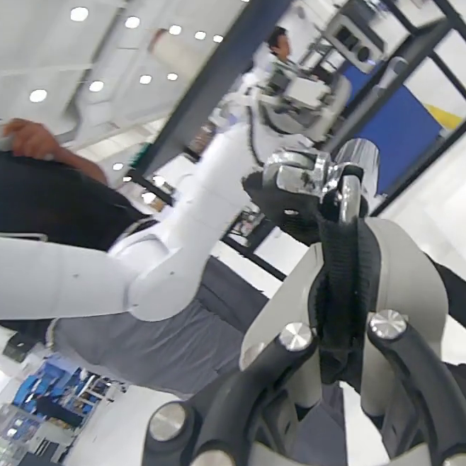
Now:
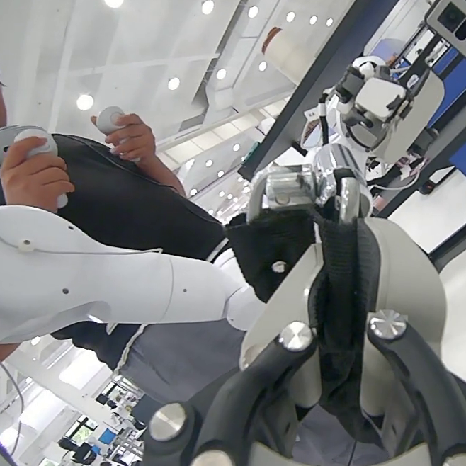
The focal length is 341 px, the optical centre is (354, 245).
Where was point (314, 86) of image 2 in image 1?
[203, 86]
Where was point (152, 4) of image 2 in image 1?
[12, 9]
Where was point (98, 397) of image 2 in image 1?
out of view
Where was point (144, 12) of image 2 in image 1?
[2, 17]
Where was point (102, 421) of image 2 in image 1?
out of view
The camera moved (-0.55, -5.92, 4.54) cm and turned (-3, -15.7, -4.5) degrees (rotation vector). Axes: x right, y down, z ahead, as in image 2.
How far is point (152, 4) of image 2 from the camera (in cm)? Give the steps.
Match in image 1: (12, 9)
Lens distortion: too large to triangulate
Estimated depth ≈ 399.2 cm
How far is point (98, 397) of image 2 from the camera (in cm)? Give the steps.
Match in image 1: out of view, so can't triangulate
Estimated depth ≈ 421.8 cm
